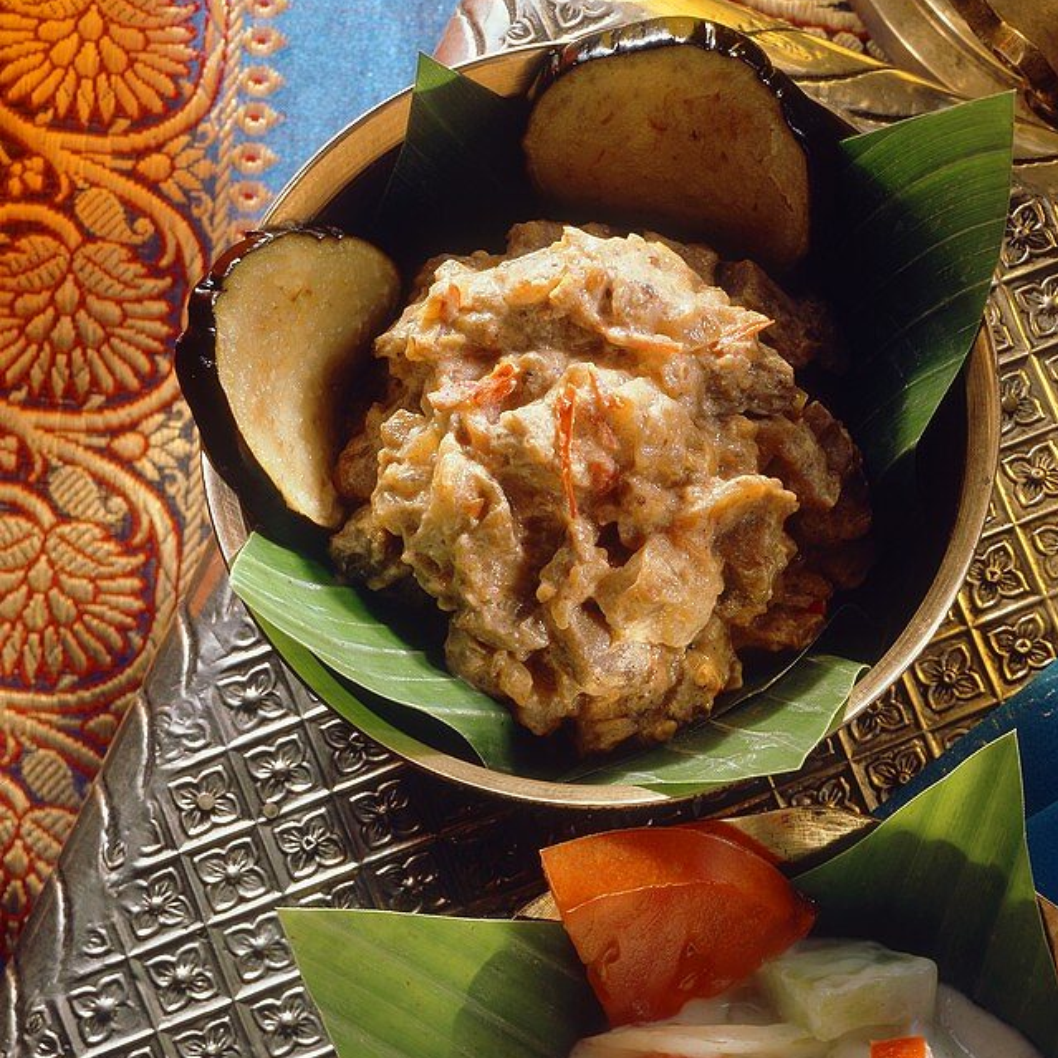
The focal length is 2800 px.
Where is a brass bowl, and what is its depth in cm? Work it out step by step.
Pixel: (951, 497)
Edges: (269, 224), (939, 616)
Size in pixels = √((939 − 269)² + (616 − 224)²) = 776 px
Actual size ≈ 15.3 cm
Distance from the camera = focal length × actual size ÷ size in pixels = 2800 × 15.3 ÷ 776 = 55.2 cm
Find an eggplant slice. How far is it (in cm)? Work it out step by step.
Pixel: (282, 358)
Edges: (254, 482), (308, 227)
Size in pixels = √((308 − 254)² + (482 − 227)²) = 261 px
Actual size ≈ 5.1 cm
Distance from the camera = focal length × actual size ÷ size in pixels = 2800 × 5.1 ÷ 261 = 54.7 cm
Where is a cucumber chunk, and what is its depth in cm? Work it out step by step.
Pixel: (851, 989)
Edges: (760, 981), (934, 994)
Size in pixels = √((934 − 760)² + (994 − 981)²) = 174 px
Actual size ≈ 3.4 cm
Distance from the camera = focal length × actual size ÷ size in pixels = 2800 × 3.4 ÷ 174 = 54.7 cm
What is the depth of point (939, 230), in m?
0.556
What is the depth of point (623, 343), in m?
0.529
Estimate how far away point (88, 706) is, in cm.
72.6
